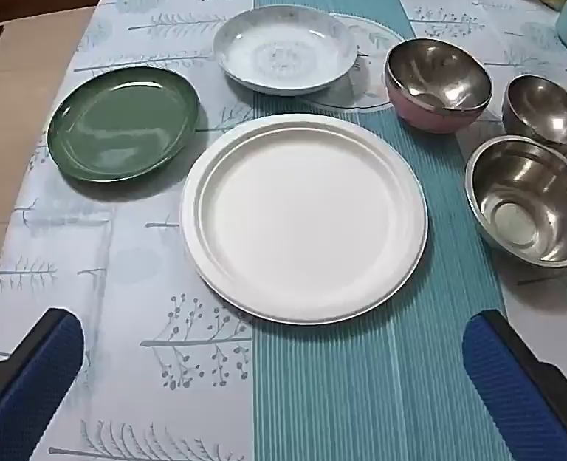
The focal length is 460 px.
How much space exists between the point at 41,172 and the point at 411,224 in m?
0.389

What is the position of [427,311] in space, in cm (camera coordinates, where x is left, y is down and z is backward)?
(-12.5, 7.2, -37.9)

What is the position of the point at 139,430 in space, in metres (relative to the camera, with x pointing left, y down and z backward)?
(0.111, 0.160, -0.321)

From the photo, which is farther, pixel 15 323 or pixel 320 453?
pixel 15 323

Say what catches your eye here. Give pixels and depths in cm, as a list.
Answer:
- small steel bowl (545, 114): 45.9 cm
- patterned plate (284, 49): 54.2 cm
- large steel bowl (531, 201): 43.2 cm
- green plate (124, 121): 47.7 cm
- striped runner (368, 409): 33.6 cm
- white plate (305, 217): 42.2 cm

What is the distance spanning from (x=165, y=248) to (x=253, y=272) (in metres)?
0.086

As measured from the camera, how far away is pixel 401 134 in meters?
0.482

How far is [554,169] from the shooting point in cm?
41.4

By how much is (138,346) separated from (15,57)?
191.1cm

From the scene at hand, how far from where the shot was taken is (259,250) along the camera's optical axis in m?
0.403

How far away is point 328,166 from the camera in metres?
0.450

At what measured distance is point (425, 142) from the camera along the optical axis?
47.7 cm

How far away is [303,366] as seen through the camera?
13.98 inches

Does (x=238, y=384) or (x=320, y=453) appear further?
(x=238, y=384)

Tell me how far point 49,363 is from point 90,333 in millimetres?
295

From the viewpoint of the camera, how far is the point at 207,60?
539mm

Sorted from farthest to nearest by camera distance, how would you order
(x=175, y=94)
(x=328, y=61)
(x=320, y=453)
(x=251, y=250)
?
(x=328, y=61) > (x=175, y=94) > (x=251, y=250) > (x=320, y=453)

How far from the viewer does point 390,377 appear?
0.349 meters
